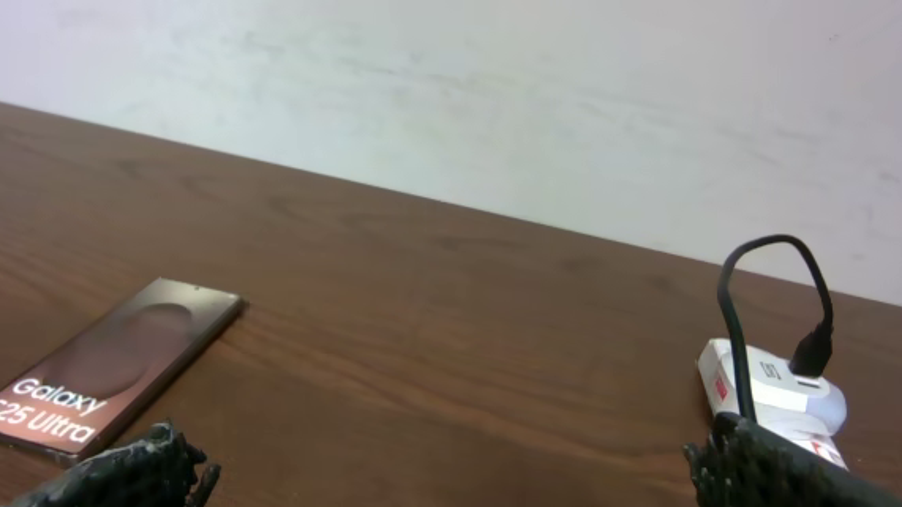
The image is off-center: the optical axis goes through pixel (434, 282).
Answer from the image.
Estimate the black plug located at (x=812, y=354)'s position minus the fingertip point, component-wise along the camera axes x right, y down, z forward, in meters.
(0.231, 0.010, 0.214)
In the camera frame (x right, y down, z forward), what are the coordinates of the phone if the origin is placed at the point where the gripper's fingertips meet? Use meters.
(-0.201, 0.032, 0.187)
